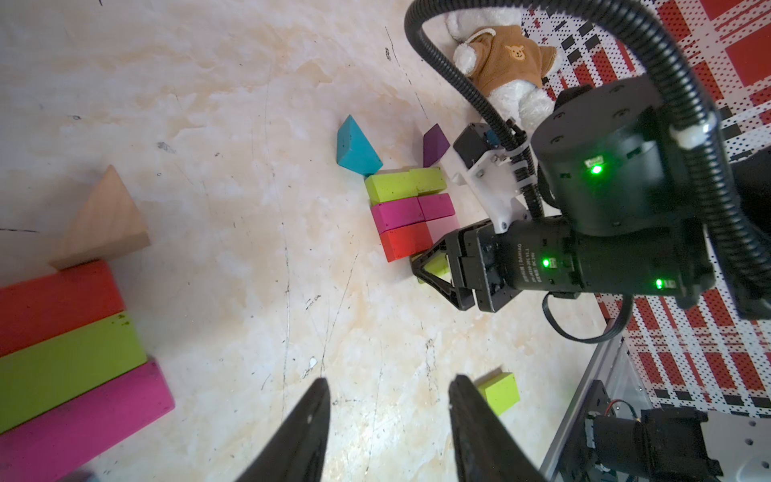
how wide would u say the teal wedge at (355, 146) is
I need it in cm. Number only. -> 3.7
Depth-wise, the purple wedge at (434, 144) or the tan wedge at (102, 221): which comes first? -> tan wedge
